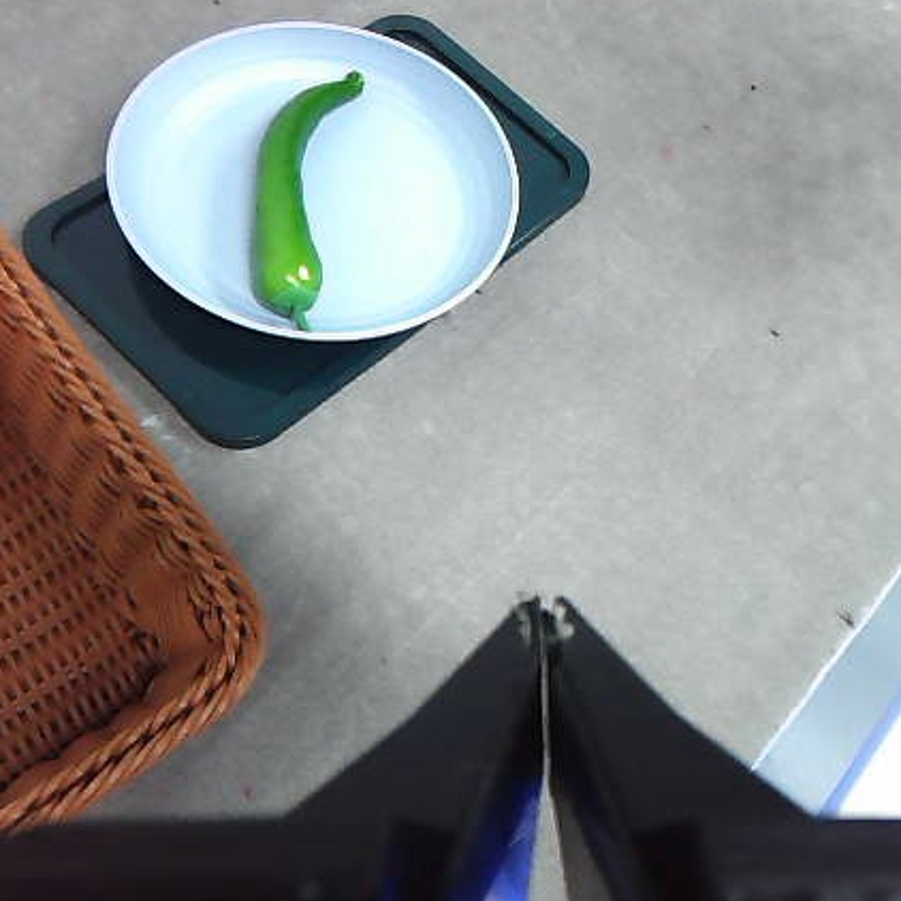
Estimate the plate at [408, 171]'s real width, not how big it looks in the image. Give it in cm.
20.2 centimeters
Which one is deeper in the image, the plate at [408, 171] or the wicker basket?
the plate
